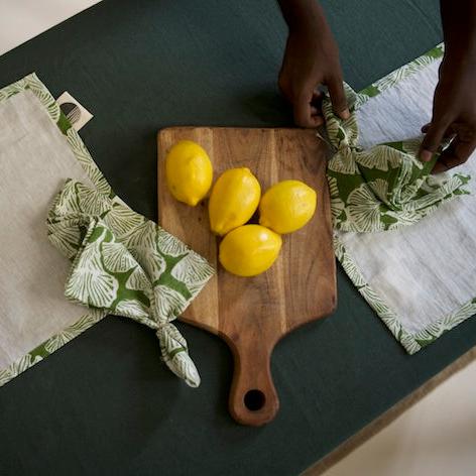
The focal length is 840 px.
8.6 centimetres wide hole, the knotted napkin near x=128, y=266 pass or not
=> nope
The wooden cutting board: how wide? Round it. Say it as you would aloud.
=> twenty-one centimetres
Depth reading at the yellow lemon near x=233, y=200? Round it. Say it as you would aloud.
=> ninety-eight centimetres
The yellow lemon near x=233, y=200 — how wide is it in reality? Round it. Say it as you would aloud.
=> six centimetres
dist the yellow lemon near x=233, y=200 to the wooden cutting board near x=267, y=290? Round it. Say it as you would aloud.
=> thirteen centimetres
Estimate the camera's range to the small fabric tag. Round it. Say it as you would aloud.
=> one hundred nine centimetres
